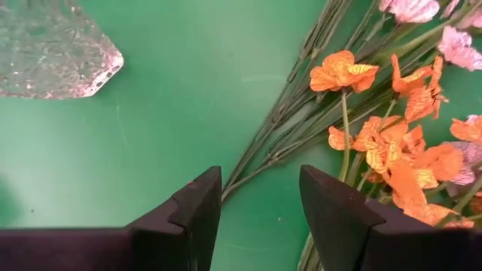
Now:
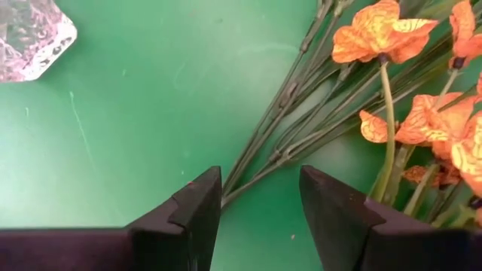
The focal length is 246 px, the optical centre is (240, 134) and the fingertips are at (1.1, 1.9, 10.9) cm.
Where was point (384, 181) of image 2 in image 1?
[340, 177]
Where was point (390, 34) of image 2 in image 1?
[348, 73]
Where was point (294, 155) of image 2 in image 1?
[280, 158]
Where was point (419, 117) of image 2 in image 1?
[366, 132]
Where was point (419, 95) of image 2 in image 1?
[372, 117]
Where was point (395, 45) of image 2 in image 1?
[352, 81]
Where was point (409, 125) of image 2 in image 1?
[360, 138]
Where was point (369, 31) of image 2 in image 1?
[334, 70]
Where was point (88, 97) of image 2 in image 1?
[129, 109]
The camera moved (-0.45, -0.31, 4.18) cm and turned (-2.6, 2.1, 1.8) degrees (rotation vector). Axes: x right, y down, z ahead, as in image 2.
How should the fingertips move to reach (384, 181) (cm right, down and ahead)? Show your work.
Match in image 1: (340, 177)
Lens distortion: small
Without the rotation = (340, 177) rotated by (2.6, -2.1, -1.8) degrees = (330, 162)
Shift in x = 330 − 384 = -54 px
Pixels from centre = 330 − 240 = 90 px
Depth = (focal length × move right − pixels from centre × move ahead) ÷ shift = (246 × (-0.45) − 90 × 4.18) ÷ (-54) = (-110.7 − 376.2) ÷ (-54) = -486.9 ÷ (-54) = 9.0 cm
Right of the camera = (x − centre x) × depth ÷ focal length = (384 − 240) × 9.0 ÷ 246 = 5.3 cm
Down from the camera = (y − centre y) × depth ÷ focal length = (181 − 134) × 9.0 ÷ 246 = 1.7 cm
Offset = (right, down, depth) − fingertips = (5.3, 1.7, 9.0) − (1.1, 1.9, 10.9) = (4.2, -0.2, -1.9) cm
Would the fingertips close on that exact spot? maybe
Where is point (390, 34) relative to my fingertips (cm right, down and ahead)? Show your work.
Match in image 1: (348, 73)
Lens distortion: small
Without the rotation = (348, 73) rotated by (2.6, -2.1, -1.8) degrees = (337, 59)
Shift in x = 337 − 390 = -53 px
Pixels from centre = 337 − 240 = 97 px
Depth = (focal length × move right − pixels from centre × move ahead) ÷ shift = (246 × (-0.45) − 97 × 4.18) ÷ (-53) = (-110.7 − 405.46) ÷ (-53) = -516.16 ÷ (-53) = 9.7 cm
Right of the camera = (x − centre x) × depth ÷ focal length = (390 − 240) × 9.7 ÷ 246 = 5.9 cm
Down from the camera = (y − centre y) × depth ÷ focal length = (34 − 134) × 9.7 ÷ 246 = -3.9 cm
Offset = (right, down, depth) − fingertips = (5.9, -3.9, 9.7) − (1.1, 1.9, 10.9) = (4.8, -5.8, -1.2) cm
Would the fingertips close on that exact spot? no
